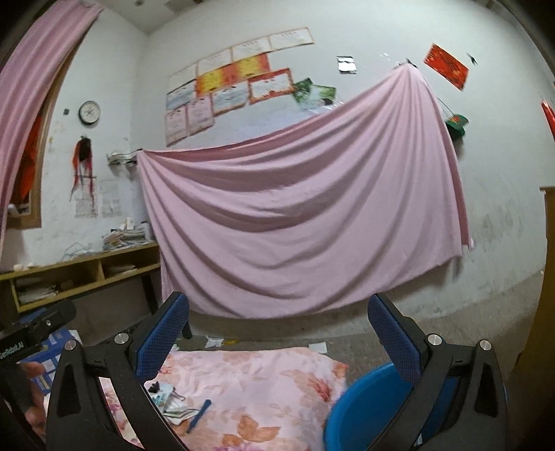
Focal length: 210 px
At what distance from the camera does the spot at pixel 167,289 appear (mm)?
Approximately 1161 millimetres
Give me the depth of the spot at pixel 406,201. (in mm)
Approximately 876 millimetres
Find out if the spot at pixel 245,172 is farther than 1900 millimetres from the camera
No
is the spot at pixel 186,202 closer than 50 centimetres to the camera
No
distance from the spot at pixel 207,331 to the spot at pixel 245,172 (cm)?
Approximately 105.3 centimetres
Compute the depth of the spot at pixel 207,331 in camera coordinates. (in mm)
Approximately 1280 millimetres
